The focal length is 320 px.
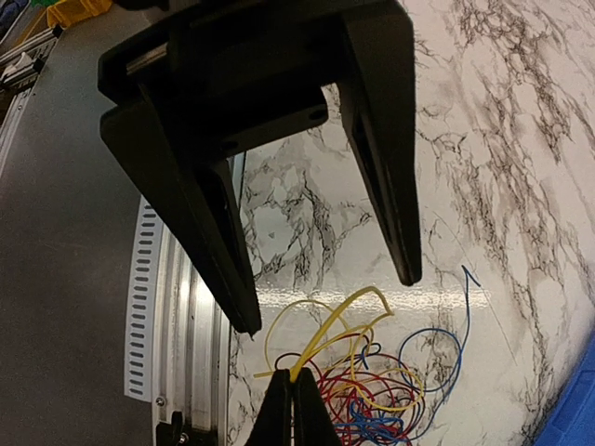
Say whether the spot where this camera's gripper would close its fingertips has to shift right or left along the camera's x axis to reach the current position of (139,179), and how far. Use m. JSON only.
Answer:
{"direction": "left", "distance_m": 0.044}

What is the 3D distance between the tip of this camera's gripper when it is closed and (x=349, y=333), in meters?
0.204

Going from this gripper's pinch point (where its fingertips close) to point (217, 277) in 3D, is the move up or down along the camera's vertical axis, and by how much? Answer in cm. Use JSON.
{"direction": "up", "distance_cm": 3.5}

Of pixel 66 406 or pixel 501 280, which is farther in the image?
pixel 66 406

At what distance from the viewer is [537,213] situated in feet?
0.935

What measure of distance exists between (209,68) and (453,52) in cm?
41.2

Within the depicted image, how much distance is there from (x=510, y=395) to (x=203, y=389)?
317mm

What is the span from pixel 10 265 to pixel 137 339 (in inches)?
11.11

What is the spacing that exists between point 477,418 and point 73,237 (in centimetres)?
51.8

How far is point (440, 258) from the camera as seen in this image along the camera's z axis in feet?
0.952

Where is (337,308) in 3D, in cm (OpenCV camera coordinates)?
(4.4, 7.9, 28.2)

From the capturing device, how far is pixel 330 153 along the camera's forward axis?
33.6 cm

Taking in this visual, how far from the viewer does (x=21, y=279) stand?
1.173 feet

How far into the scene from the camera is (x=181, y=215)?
86mm

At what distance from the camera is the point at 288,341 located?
11.39 inches

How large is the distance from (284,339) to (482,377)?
20.4 cm

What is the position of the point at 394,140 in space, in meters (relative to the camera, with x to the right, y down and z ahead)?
(0.028, -0.021, 0.080)

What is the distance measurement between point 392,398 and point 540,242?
9.01 inches

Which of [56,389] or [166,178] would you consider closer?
[166,178]

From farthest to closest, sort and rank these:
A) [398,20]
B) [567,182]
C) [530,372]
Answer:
[567,182] > [530,372] > [398,20]

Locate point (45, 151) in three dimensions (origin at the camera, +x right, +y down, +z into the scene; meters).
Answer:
(-0.404, -0.114, 0.416)

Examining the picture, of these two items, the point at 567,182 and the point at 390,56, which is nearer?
the point at 390,56

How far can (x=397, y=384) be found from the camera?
0.865 ft

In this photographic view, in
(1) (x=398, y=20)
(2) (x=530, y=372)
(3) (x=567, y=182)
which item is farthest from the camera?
(3) (x=567, y=182)

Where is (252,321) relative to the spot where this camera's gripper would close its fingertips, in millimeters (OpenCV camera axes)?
(-13, -20, 3)

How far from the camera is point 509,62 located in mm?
342

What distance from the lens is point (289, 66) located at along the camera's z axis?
0.295 ft
